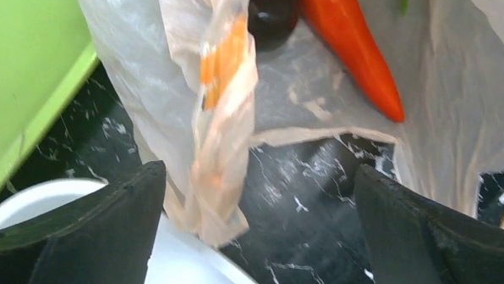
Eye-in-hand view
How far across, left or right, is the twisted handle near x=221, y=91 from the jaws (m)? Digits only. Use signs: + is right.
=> -0.015
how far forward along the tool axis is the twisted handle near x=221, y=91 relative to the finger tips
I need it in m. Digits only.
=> 0.024
